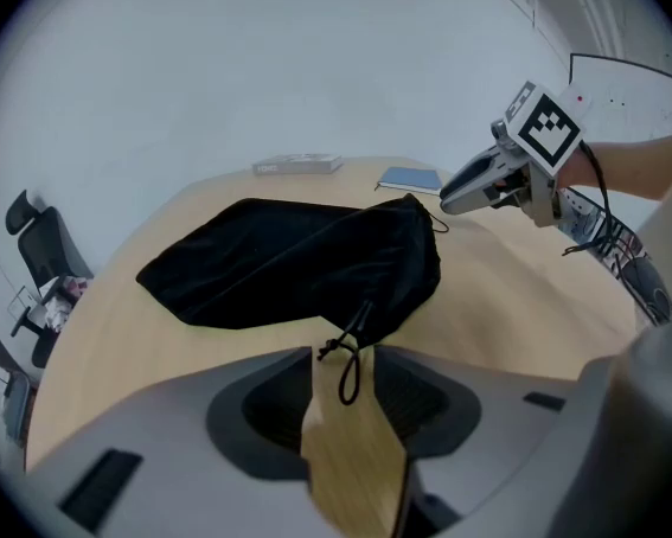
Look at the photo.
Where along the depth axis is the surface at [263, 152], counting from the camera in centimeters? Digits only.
62.0

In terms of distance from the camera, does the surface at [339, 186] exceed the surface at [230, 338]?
yes

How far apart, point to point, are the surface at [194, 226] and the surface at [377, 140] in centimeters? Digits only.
79.8

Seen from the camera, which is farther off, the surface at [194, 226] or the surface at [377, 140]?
surface at [377, 140]

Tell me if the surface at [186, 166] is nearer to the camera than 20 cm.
no

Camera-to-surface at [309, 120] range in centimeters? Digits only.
58.3

